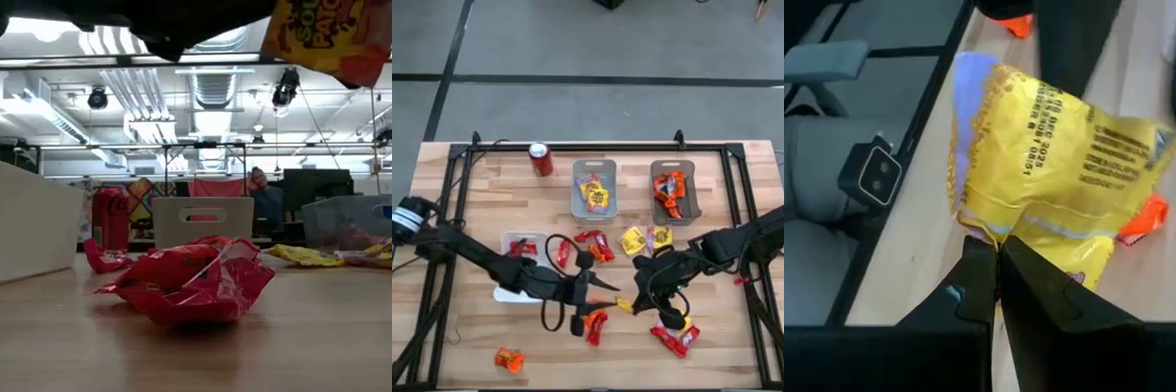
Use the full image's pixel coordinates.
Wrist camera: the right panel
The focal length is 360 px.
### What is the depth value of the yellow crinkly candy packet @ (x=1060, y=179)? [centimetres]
Somewhere near 9.9 cm.

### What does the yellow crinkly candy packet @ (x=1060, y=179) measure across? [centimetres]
Looks like 4.4 cm.

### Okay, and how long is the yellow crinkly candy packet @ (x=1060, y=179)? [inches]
About 2.5 in.

